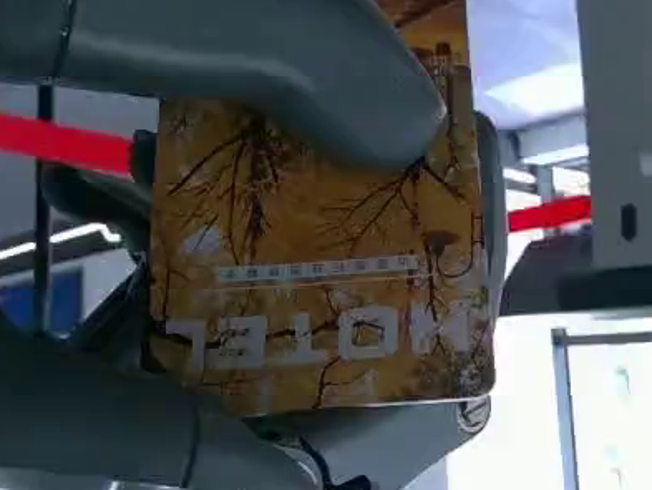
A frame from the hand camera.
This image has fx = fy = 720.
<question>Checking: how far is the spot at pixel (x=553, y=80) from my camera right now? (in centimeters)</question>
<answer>292.1</answer>
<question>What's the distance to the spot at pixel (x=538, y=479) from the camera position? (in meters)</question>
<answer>3.305</answer>
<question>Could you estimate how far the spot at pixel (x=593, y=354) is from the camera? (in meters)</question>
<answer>3.448</answer>
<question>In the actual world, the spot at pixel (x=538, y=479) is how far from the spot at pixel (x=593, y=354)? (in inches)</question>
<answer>26.2</answer>
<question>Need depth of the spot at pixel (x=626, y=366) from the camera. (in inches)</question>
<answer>131.4</answer>
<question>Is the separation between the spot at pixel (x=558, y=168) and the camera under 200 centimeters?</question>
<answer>No.</answer>
